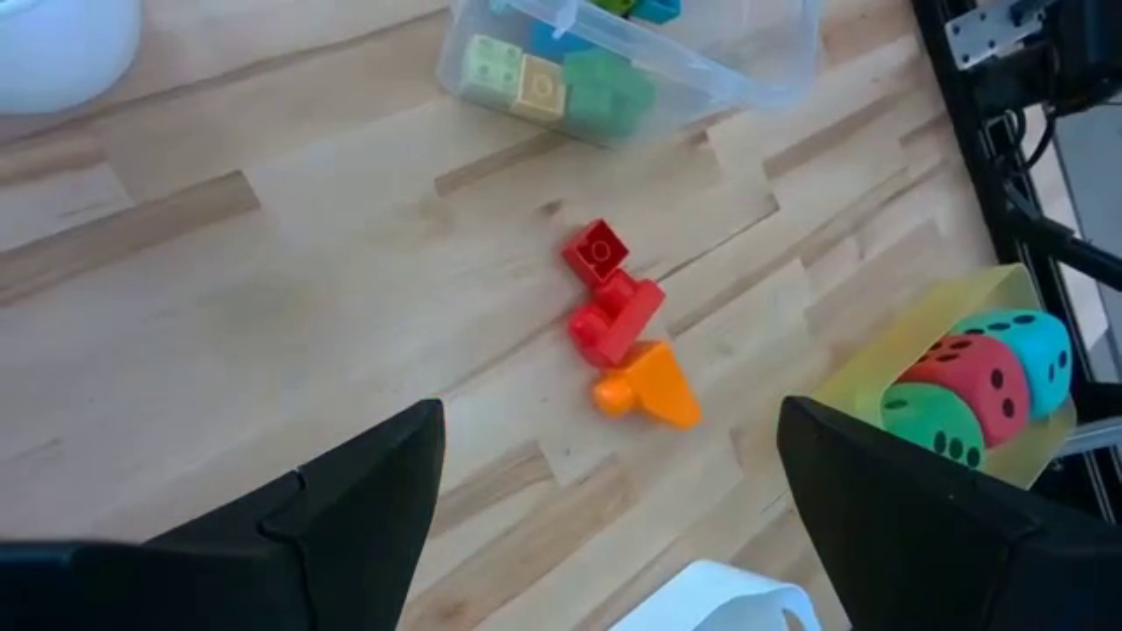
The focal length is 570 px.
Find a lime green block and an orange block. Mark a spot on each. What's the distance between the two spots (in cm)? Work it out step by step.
Lime green block: at (924, 412), depth ≈ 44.9 cm
Orange block: at (644, 386), depth ≈ 38.1 cm
Offset in the image plane ≈ 23.5 cm
Depth offset = 44.9 − 38.1 = 6.8 cm
Distance = √(offset in the image plane² + depth offset²) = √(23.5² + 6.8²) = 24.5 cm
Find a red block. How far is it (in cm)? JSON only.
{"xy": [968, 365], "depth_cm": 47.6}
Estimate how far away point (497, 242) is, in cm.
37.2
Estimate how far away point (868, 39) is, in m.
0.54
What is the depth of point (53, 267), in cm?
27.2
